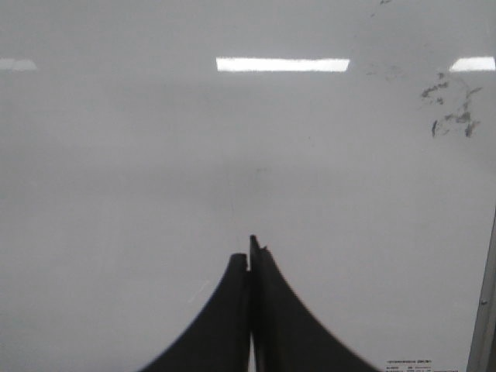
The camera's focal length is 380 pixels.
To line the hand up with the sticker at (409, 361), how far left or right, and how far up or down?
=> 16.6 cm to the right and 25.0 cm down.
Depth of the whiteboard at (156, 156) from the viewer?
=> About 35.3 cm.
What forward distance along the tool axis separates the fingertips from the sticker at (409, 361)?
=> About 21.2 cm.
Is the whiteboard at (156, 156) positioned to the left or right of the gripper in this frame?
=> Left.
